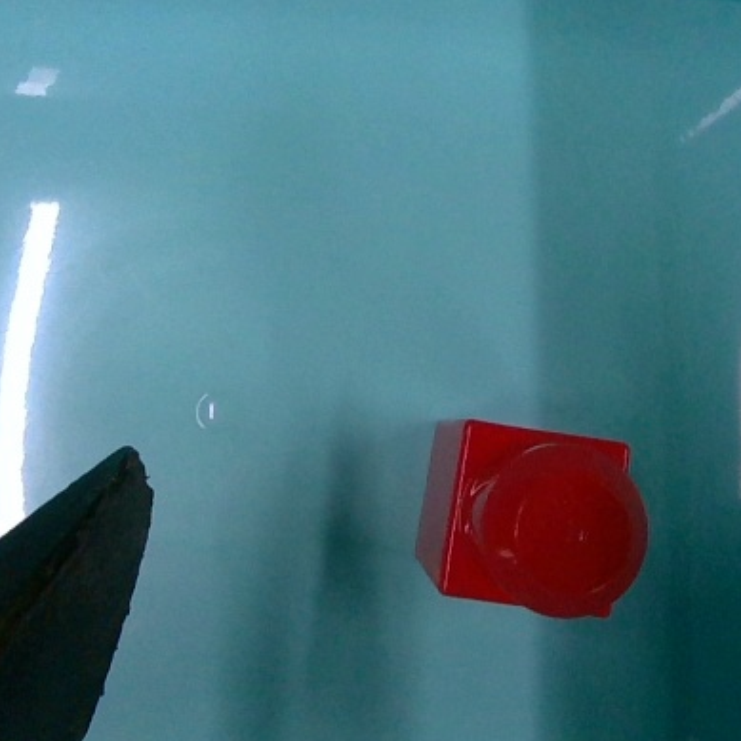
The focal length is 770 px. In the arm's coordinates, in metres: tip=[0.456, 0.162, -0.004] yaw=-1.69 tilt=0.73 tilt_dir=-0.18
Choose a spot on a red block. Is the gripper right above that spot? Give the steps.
Red block: pixel (534, 517)
Going straight down, the gripper lands at: (428, 487)
Error right in the image ~ 0.014 m
Error up in the image ~ -0.004 m
Image right, in the arm's axes = (cos(yaw), sin(yaw)) = (cos(-1.69), sin(-1.69)) = (-0.119, -0.993)
Image up, in the arm's axes = (-sin(yaw), cos(yaw)) = (0.993, -0.119)
Move = error right * image right + error up * image up = 0.014 * (-0.119, -0.993) + (-0.004) * (0.993, -0.119) = (-0.006, -0.013) m
New position = tip + move = (0.456, 0.162) + (-0.006, -0.013) = (0.450, 0.149) m
Length of the move = sqrt((-0.006)**2 + (-0.013)**2) = 0.014 m
Lined up (within 0.02 m)? 0.014 < 0.02, so yes
